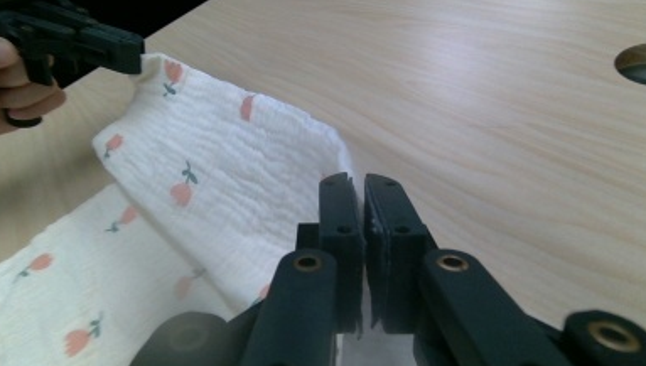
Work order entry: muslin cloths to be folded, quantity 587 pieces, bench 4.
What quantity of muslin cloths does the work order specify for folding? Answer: 587 pieces
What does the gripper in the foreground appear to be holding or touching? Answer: A white patterned cloth
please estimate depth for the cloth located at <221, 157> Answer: 9.5in
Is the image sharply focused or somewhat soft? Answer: Somewhat soft
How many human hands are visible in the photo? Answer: One
